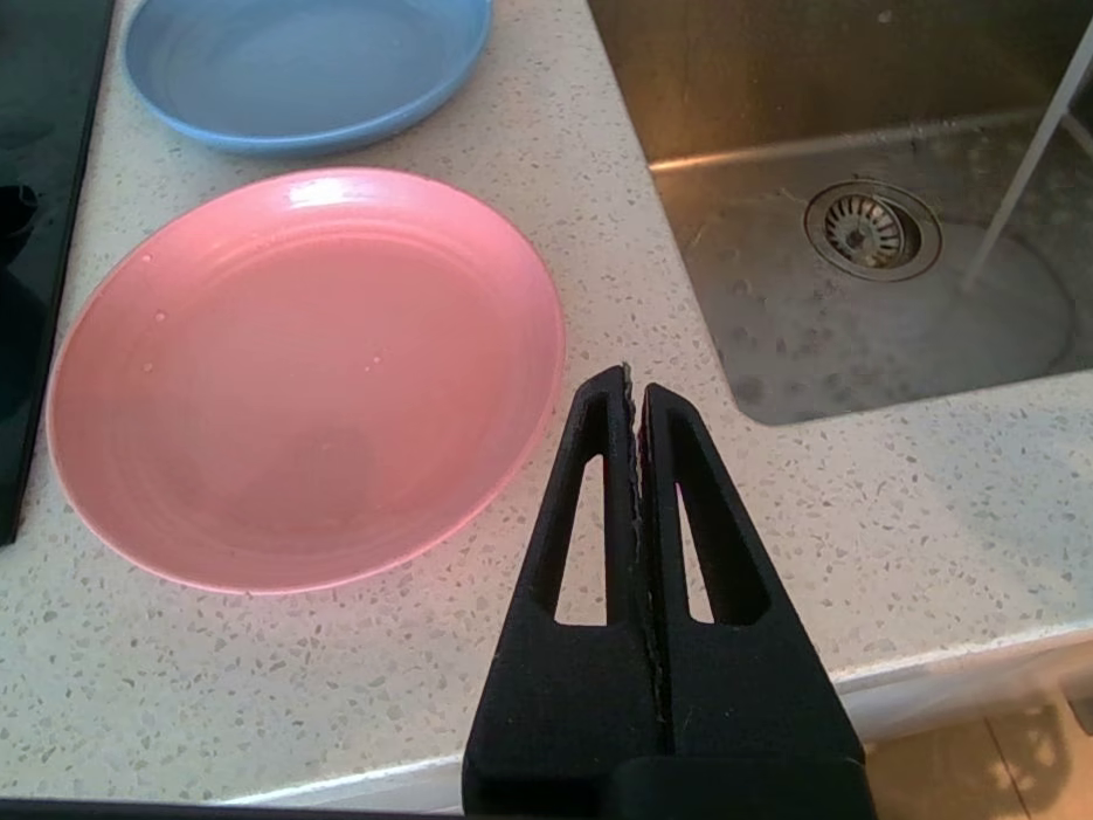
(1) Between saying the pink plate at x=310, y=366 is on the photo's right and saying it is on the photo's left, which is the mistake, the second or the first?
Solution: the first
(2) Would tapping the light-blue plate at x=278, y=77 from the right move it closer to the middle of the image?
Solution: no
